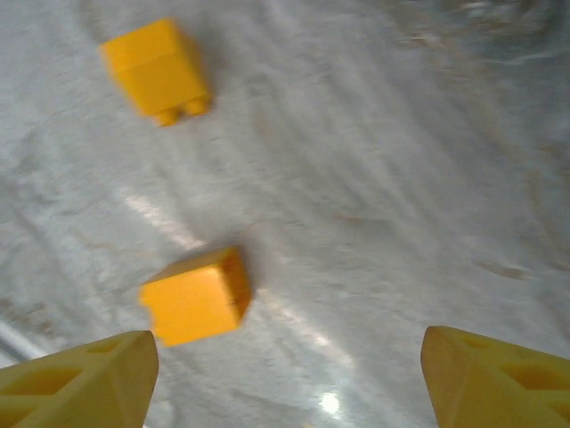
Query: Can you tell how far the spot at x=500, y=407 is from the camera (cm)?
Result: Around 6.2 centimeters
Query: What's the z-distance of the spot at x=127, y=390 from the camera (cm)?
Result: Around 7.8 centimeters
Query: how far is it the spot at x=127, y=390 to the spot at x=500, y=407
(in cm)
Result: Around 7.6 centimeters
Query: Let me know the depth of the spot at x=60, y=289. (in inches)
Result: Around 7.6 inches
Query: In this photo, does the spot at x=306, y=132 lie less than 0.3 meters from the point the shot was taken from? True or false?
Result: True
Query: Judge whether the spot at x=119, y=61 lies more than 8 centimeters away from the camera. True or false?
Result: True
